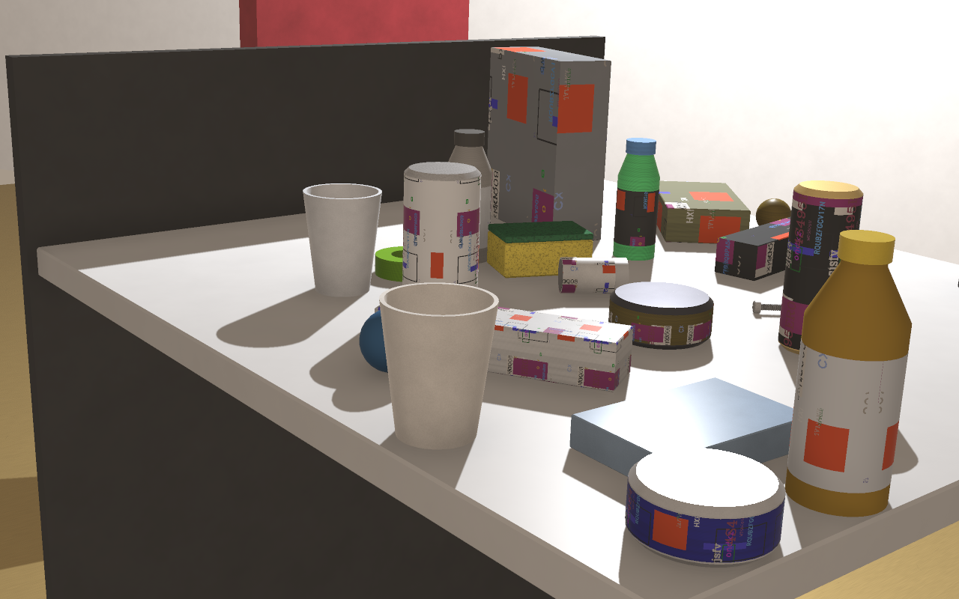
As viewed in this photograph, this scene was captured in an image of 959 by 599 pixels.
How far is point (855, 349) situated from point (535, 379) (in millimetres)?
287

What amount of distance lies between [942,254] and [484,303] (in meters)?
3.29

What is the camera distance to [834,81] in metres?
3.78

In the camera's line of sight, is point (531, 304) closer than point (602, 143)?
Yes

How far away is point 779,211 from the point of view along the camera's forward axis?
138.1cm

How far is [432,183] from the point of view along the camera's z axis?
1033mm

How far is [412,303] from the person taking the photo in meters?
0.82

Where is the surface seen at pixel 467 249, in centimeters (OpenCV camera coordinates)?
(-1.0, -4.2, 105.8)

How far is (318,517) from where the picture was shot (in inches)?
61.05

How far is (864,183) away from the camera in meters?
3.82

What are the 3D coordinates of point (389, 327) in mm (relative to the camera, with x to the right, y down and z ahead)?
(-56, 17, 772)

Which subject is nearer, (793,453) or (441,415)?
(793,453)

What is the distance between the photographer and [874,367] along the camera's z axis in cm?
68.7

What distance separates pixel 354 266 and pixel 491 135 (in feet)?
1.25

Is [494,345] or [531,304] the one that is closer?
[494,345]

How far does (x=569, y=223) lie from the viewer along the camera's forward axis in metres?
1.24

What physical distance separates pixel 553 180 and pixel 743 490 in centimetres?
68.6
